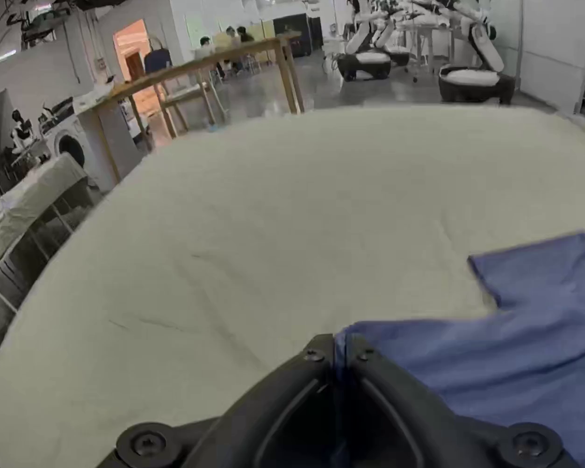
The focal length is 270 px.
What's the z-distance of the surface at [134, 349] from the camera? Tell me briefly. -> About 310 millimeters.
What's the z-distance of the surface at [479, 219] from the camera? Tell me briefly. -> About 336 millimeters.
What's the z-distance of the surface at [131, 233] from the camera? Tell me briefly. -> About 533 millimeters.
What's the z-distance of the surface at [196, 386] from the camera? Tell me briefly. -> About 259 millimeters.
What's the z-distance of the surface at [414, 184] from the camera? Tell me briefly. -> About 435 millimeters.
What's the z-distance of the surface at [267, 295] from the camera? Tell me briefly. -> About 332 millimeters.
